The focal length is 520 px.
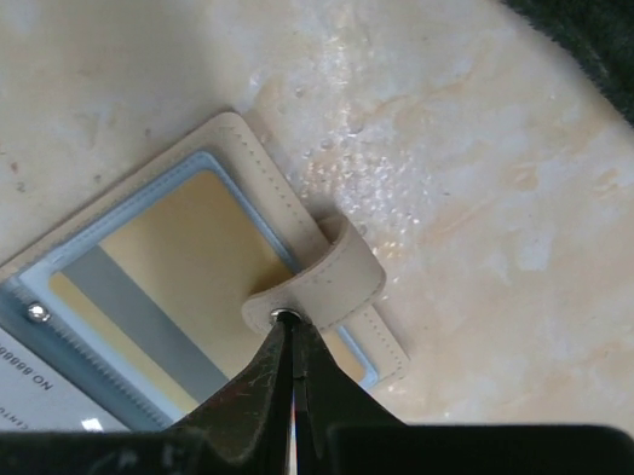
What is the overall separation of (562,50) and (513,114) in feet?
0.067

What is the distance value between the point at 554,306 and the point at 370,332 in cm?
6.7

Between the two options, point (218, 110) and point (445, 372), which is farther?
point (445, 372)

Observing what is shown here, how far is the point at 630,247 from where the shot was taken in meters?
0.178

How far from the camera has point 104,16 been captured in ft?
0.402

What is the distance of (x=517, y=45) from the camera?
143mm

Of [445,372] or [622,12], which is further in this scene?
[445,372]

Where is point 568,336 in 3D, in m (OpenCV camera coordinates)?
(0.091, 0.036, 0.189)

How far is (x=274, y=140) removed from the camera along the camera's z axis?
14.1 cm

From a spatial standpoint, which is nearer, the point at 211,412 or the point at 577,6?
the point at 211,412

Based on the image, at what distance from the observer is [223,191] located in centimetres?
14.0

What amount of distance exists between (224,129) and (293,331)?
2.18 inches

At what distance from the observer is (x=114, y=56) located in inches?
4.96

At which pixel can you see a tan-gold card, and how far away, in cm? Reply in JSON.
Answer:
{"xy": [160, 262], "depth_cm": 14.1}

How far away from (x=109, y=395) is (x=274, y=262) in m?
0.064

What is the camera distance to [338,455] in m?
0.034

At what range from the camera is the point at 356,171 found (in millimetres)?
149

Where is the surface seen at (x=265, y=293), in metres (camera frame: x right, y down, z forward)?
(-0.014, 0.015, 0.144)
